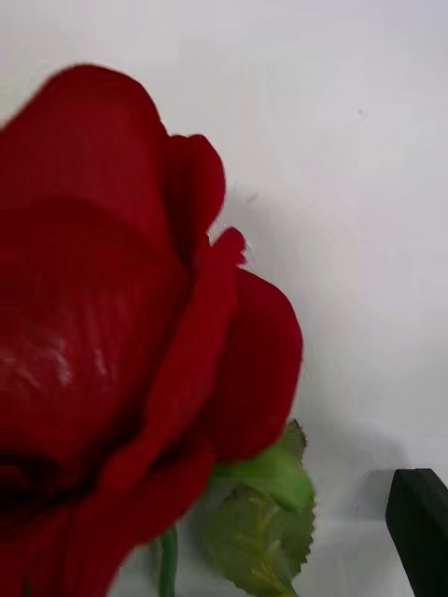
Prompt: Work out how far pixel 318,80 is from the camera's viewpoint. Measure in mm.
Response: 100 mm

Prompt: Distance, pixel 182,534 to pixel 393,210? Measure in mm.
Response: 109 mm

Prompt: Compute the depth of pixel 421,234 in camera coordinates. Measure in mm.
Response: 100 mm

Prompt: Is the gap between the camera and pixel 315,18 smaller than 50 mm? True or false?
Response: false

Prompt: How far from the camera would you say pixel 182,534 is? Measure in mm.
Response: 105 mm

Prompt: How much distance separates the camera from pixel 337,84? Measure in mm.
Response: 100 mm

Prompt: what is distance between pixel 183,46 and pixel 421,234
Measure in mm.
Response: 84 mm

